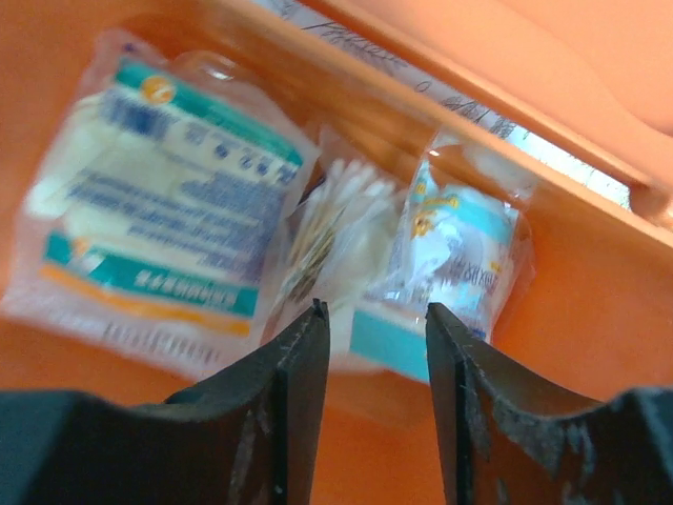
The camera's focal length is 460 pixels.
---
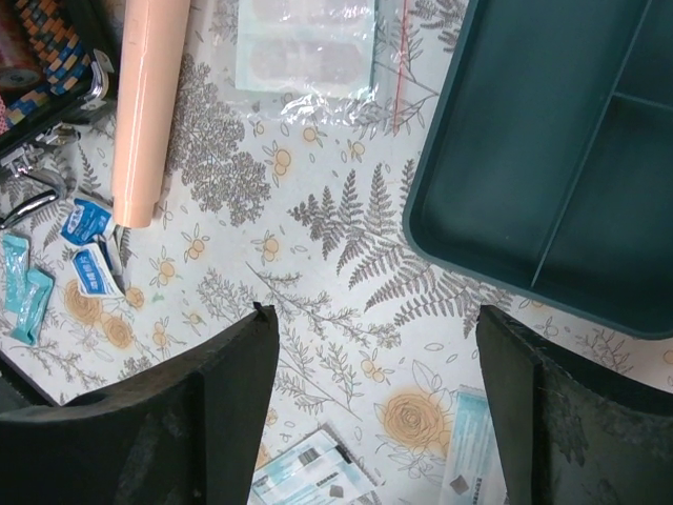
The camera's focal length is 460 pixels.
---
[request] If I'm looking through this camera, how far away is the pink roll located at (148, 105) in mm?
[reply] 299
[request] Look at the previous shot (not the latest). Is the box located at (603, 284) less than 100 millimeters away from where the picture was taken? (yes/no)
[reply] No
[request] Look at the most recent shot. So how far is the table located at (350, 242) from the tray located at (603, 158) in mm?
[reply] 154
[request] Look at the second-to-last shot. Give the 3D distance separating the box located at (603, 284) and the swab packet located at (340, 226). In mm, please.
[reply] 110
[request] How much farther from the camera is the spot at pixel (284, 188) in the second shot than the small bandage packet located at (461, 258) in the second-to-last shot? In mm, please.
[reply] 114
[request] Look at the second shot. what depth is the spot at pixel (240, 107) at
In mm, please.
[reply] 307
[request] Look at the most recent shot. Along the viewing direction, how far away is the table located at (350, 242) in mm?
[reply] 296
